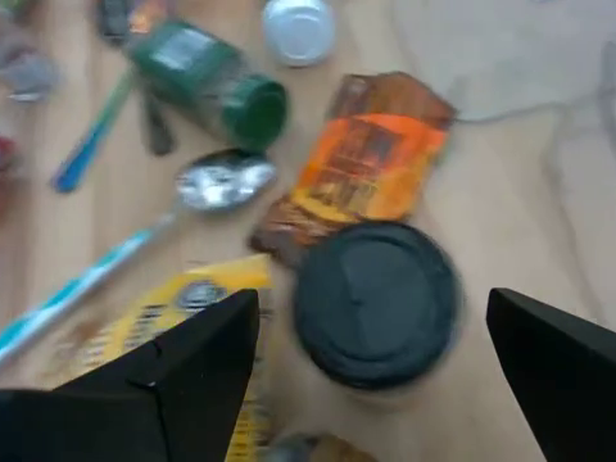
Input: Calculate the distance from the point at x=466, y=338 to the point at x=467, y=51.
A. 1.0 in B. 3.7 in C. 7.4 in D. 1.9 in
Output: C.
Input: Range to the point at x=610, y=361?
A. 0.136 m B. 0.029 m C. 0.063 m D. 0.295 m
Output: C.
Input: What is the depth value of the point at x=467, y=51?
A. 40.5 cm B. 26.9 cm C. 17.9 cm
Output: B.
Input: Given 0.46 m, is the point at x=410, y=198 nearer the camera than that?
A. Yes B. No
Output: A.
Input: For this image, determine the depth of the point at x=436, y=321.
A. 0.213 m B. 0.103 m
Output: B.
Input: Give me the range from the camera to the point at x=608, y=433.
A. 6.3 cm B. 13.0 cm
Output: A.
